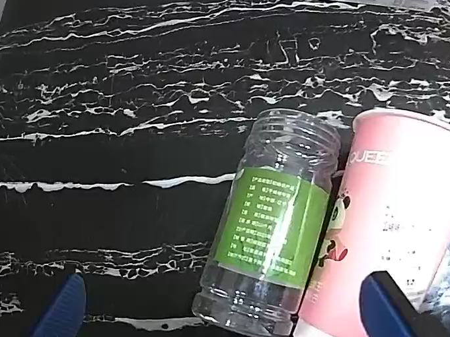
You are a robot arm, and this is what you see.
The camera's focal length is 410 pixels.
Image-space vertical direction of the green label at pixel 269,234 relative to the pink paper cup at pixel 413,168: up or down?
Down
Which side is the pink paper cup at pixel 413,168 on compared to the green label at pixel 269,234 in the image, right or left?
Right
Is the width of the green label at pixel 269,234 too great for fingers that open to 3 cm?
Yes
